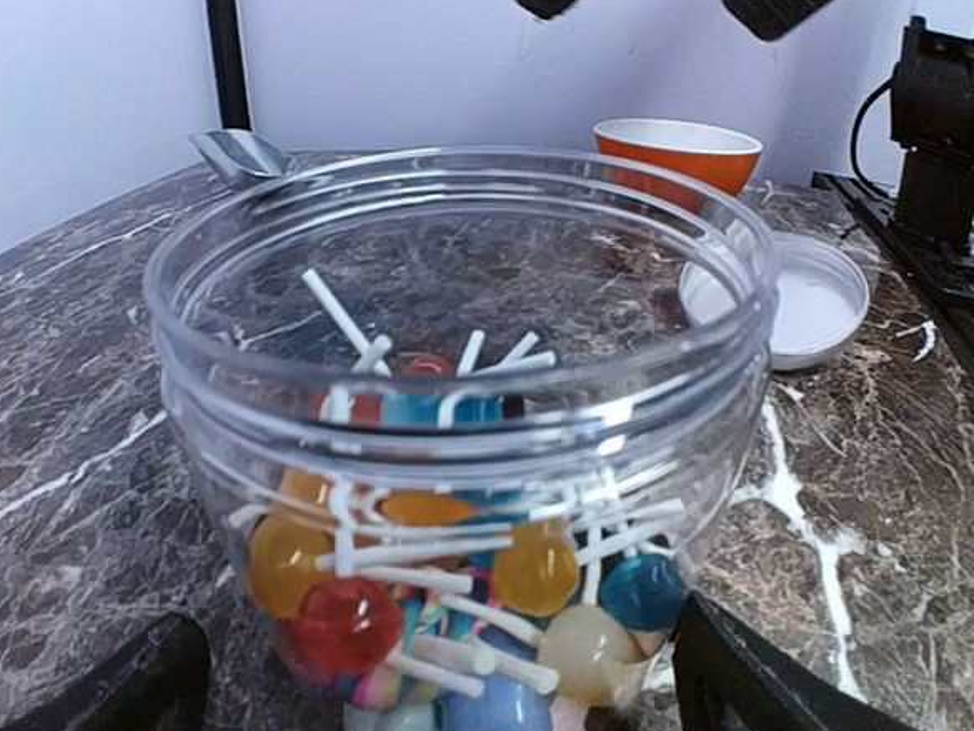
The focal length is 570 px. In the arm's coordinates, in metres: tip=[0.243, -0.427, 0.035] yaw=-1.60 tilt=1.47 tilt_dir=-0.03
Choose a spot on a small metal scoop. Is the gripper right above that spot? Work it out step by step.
Small metal scoop: at (243, 159)
Spot straight below the gripper: (440, 647)
Error right in the picture ≈ -0.149 m
Error up in the picture ≈ 0.392 m
Picture right, in the arm's axes = (cos(yaw), sin(yaw)) = (cos(-1.60), sin(-1.60)) = (-0.029, -1.000)
Picture up, in the arm's axes = (-sin(yaw), cos(yaw)) = (1.000, -0.029)
Move = error right · picture right + error up · picture up = -0.149 · (-0.029, -1.000) + 0.392 · (1.000, -0.029) = (0.396, 0.138) m
Goal = tip + move = (0.243, -0.427) + (0.396, 0.138) = (0.639, -0.289) m
Distance to move = √(0.396² + 0.138²) = 0.419 m
Lined up (within 0.02 m)? 0.419 ≥ 0.02, so no
